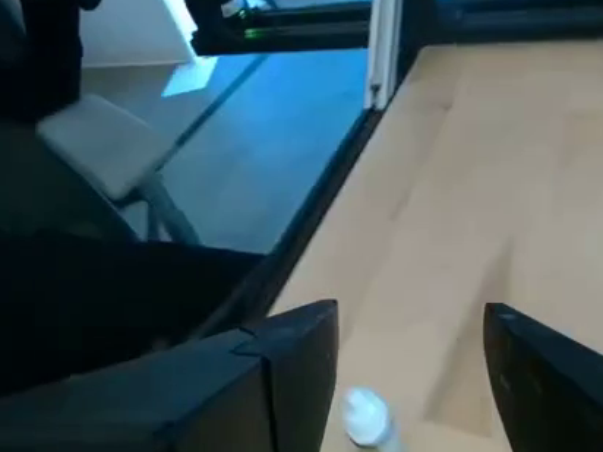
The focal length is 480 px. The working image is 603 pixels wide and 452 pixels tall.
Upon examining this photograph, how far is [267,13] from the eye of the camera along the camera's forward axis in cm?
54.8

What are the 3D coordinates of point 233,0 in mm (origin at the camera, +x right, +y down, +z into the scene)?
(-71, -245, 537)

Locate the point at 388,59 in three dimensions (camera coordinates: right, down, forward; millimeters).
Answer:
(74, -139, 393)

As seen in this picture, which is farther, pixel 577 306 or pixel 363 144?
pixel 363 144

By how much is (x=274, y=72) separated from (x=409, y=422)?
7.952 ft

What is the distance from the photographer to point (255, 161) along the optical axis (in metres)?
1.916

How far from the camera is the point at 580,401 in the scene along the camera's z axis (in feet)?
0.196

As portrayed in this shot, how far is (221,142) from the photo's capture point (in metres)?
2.119

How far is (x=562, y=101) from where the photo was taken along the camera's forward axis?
0.322m

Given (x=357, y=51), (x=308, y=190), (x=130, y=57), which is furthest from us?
(x=130, y=57)

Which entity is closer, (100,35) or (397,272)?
(397,272)

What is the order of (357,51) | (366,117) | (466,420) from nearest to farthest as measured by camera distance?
(466,420) → (366,117) → (357,51)

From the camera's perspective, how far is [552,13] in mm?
387

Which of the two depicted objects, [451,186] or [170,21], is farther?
[170,21]

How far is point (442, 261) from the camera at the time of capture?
10.13 inches

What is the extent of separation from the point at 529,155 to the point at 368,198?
0.110m

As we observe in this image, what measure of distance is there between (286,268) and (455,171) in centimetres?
12.8

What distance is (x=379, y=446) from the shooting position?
0.180 meters

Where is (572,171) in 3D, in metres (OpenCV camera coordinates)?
(0.167, -0.034, 0.271)

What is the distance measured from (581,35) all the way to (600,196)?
0.647 ft

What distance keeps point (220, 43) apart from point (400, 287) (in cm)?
41.6

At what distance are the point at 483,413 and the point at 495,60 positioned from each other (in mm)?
310

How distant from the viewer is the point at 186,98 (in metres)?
2.578
